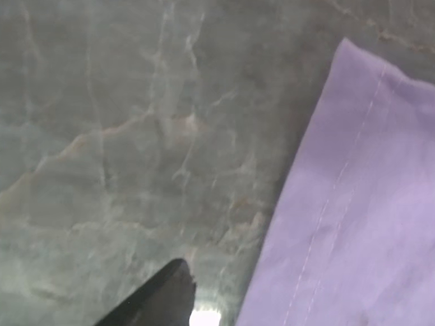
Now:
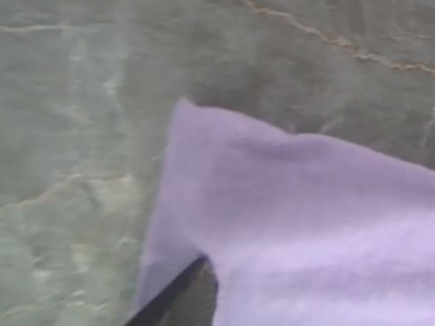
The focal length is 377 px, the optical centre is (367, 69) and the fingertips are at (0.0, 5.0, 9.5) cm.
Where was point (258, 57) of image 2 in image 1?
[304, 29]
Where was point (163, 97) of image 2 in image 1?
[228, 54]
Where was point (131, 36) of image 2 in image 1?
[210, 3]
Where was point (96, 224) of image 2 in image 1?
[160, 156]
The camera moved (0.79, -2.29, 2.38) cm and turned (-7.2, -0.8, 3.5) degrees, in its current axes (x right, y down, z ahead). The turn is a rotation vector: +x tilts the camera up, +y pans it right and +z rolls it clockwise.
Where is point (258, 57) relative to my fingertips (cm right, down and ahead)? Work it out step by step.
In image 1: (304, 29)
Lens distortion: small
Corrected for the turn = (304, 29) rotated by (7.2, 0.8, -3.5) degrees = (304, -16)
Disparity in y = -16 - 57 = -73 px
Pixels from centre = -16 - 69 = -85 px
Depth = (focal length · move down - pixels from centre · move ahead) / disparity = (377 · (-2.29) - (-85) · 2.38) / (-73) = (-863.33 - (-202.3)) / (-73) = -661.03 / (-73) = 9.1 cm
Right of the camera = (x - centre x) · depth / focal length = (258 - 367) · 9.1 / 377 = -2.6 cm
Down from the camera = (y - centre y) · depth / focal length = (57 - 69) · 9.1 / 377 = -0.3 cm
From the fingertips = (right, down, depth) - fingertips = (-2.6, -0.3, 9.1) - (0.0, 5.0, 9.5) = (-2.6, -5.3, -0.4) cm
Is that point where the fingertips would close? no
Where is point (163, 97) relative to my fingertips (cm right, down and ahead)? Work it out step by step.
In image 1: (228, 54)
Lens distortion: small
Corrected for the turn = (228, 54) rotated by (7.2, 0.8, -3.5) degrees = (230, 15)
Disparity in y = 15 - 97 = -82 px
Pixels from centre = 15 - 69 = -54 px
Depth = (focal length · move down - pixels from centre · move ahead) / disparity = (377 · (-2.29) - (-54) · 2.38) / (-82) = (-863.33 - (-128.52)) / (-82) = -734.81 / (-82) = 9.0 cm
Right of the camera = (x - centre x) · depth / focal length = (163 - 367) · 9.0 / 377 = -4.9 cm
Down from the camera = (y - centre y) · depth / focal length = (97 - 69) · 9.0 / 377 = 0.7 cm
From the fingertips = (right, down, depth) - fingertips = (-4.9, 0.7, 9.0) - (0.0, 5.0, 9.5) = (-4.9, -4.3, -0.5) cm
Is that point where the fingertips would close? no
